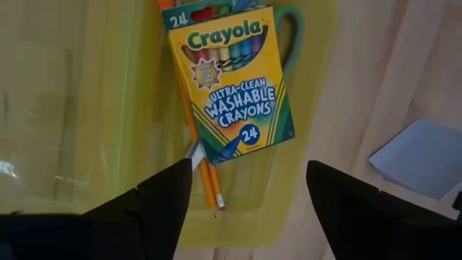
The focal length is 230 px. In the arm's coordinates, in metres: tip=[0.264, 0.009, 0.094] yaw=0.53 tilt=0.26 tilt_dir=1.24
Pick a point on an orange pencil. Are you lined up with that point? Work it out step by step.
Orange pencil: at (203, 177)
Where the gripper would land: (228, 142)
Gap right in the image ≈ -0.017 m
Gap up in the image ≈ -0.040 m
Image right, in the arm's axes = (cos(yaw), sin(yaw)) = (cos(0.53), sin(0.53)) = (0.863, 0.506)
Image up, in the arm's axes = (-sin(yaw), cos(yaw)) = (-0.506, 0.863)
Move = gap right × image right + gap up × image up = -0.017 × (0.863, 0.506) + (-0.040) × (-0.506, 0.863) = (0.006, -0.043) m
Target = tip + move = (0.264, 0.009) + (0.006, -0.043) = (0.270, -0.034) m
Distance to move = √(0.006² + (-0.043)²) = 0.043 m
Lined up (within 0.02 m)? 0.043 ≥ 0.02, so no
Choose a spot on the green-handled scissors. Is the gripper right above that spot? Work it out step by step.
Green-handled scissors: at (290, 32)
Where the gripper would land: (228, 142)
Gap right in the image ≈ 0.061 m
Gap up in the image ≈ 0.087 m
Image right, in the arm's axes = (cos(yaw), sin(yaw)) = (cos(0.53), sin(0.53)) = (0.863, 0.506)
Image up, in the arm's axes = (-sin(yaw), cos(yaw)) = (-0.506, 0.863)
Move = gap right × image right + gap up × image up = 0.061 × (0.863, 0.506) + 0.087 × (-0.506, 0.863) = (0.009, 0.106) m
Target = tip + move = (0.264, 0.009) + (0.009, 0.106) = (0.273, 0.115) m
Distance to move = √(0.009² + 0.106²) = 0.106 m
Lined up (within 0.02 m)? 0.106 ≥ 0.02, so no
